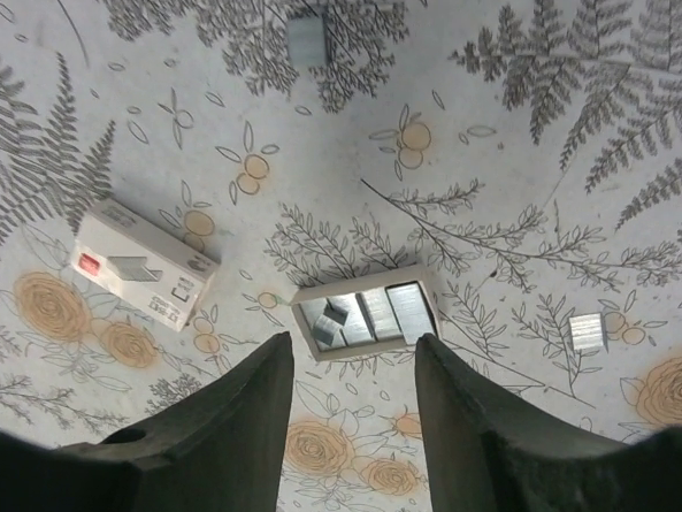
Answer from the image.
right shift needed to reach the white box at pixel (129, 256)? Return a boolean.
false

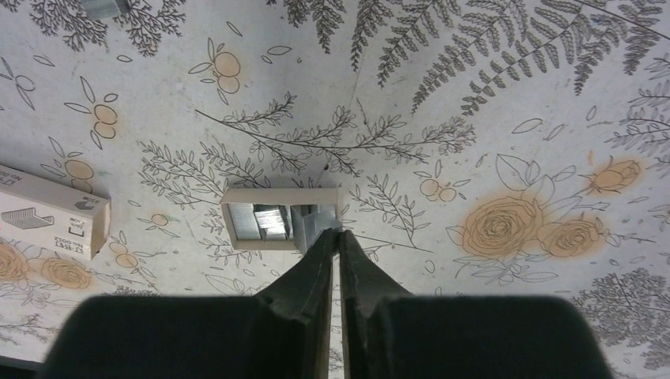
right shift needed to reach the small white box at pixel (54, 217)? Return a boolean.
false

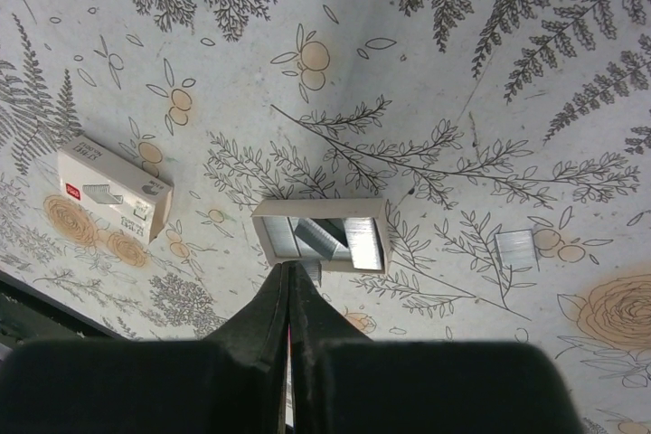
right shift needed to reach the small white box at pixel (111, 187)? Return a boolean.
false

